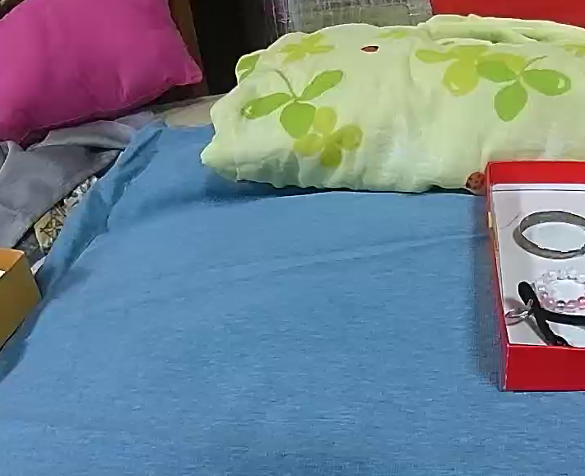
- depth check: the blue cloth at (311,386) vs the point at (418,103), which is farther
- the point at (418,103)
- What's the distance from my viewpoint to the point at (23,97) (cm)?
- 71.5 centimetres
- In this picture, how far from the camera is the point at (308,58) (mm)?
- 556 millimetres
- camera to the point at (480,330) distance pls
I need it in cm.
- 28.8 centimetres
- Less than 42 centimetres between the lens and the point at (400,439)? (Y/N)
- Y
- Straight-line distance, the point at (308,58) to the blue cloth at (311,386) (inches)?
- 15.8 inches
